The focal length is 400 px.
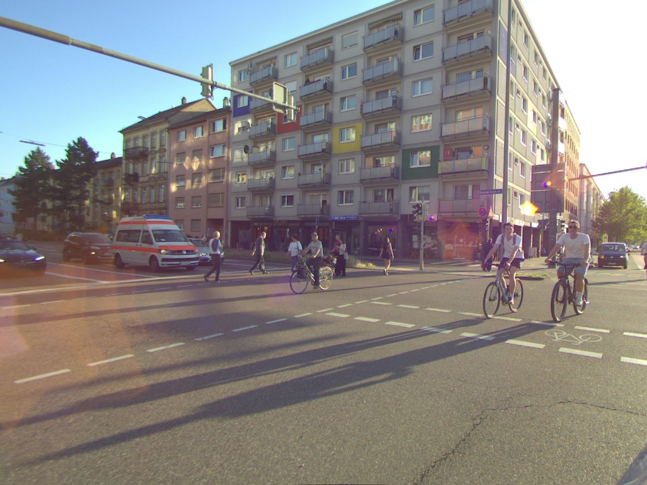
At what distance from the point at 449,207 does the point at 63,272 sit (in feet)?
78.7

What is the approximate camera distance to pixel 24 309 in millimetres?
9175

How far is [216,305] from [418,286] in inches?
246

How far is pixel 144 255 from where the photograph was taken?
18.2 meters

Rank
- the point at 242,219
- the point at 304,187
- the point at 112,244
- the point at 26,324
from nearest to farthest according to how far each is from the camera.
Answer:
1. the point at 26,324
2. the point at 112,244
3. the point at 304,187
4. the point at 242,219

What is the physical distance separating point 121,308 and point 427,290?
303 inches

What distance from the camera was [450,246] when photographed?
33.5m

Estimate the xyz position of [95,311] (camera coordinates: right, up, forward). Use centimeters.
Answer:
(-474, -138, 865)

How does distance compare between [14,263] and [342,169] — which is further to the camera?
[342,169]

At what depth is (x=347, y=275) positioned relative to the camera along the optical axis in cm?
1550

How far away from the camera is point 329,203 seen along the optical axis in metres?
37.9

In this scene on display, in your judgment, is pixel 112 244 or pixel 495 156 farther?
pixel 495 156

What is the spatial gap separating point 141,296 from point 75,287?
3.54m

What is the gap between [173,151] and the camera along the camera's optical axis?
55.1 m

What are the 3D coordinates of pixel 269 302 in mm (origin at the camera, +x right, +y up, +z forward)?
(-1228, -1341, 9336)

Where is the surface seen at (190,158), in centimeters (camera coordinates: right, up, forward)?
(-1701, 1040, 5250)

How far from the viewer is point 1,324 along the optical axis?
24.9 ft

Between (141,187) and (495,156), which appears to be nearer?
(495,156)

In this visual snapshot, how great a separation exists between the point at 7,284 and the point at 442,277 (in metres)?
15.0

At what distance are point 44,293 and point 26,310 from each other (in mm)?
2919

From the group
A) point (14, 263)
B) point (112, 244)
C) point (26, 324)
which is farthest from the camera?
point (112, 244)

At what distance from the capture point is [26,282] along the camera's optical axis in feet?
47.0

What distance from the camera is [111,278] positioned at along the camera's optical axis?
1516cm
